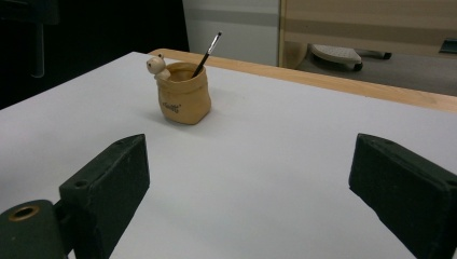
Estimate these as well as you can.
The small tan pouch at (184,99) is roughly 75 mm across.
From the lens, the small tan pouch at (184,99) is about 343 mm away.
